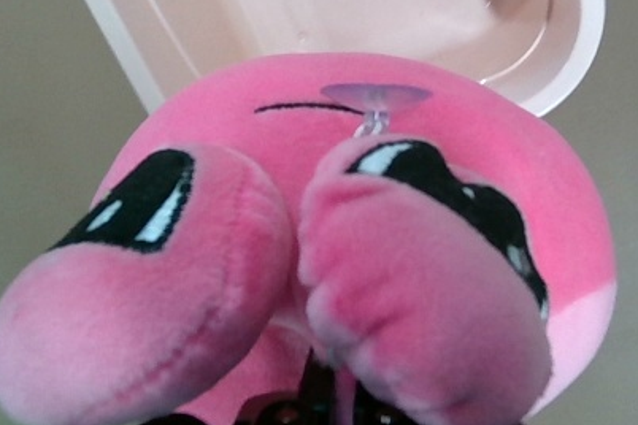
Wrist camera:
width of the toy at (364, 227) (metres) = 0.089
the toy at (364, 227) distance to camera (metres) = 0.106
